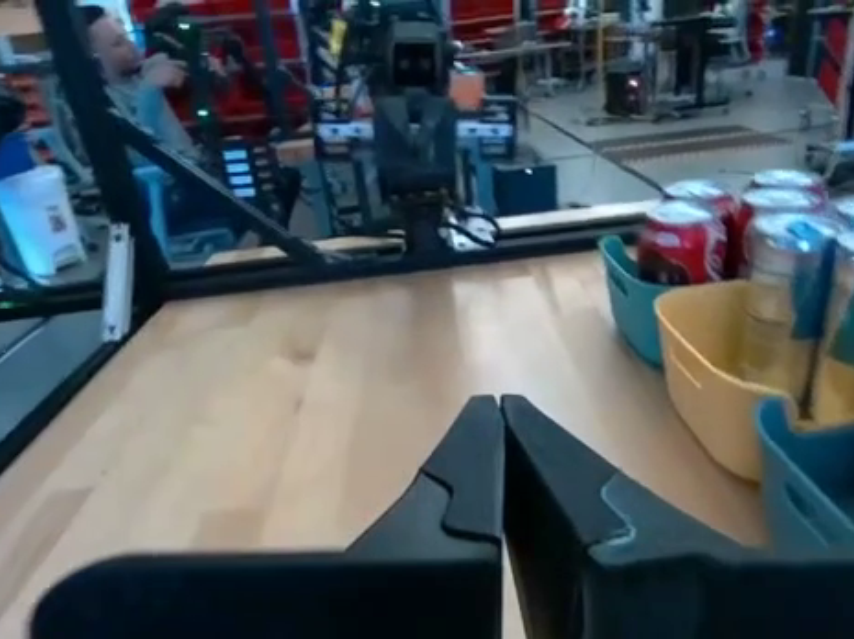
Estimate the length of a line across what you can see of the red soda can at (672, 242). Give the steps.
True span: about 6.6 cm
Edge pixels: (638, 242), (726, 242)
Apparent span = 726 - 638 = 88 px
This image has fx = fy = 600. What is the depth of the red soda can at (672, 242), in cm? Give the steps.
Distance = focal length * true span / apparent span = 600 * 6.6 / 88 = 45.0 cm
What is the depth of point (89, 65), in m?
0.694
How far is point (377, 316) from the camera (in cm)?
66.4
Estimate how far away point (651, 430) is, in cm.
42.6
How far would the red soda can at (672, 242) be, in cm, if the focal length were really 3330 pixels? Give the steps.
Distance = focal length * true span / apparent span = 3330 * 6.6 / 88 = 249.8 cm
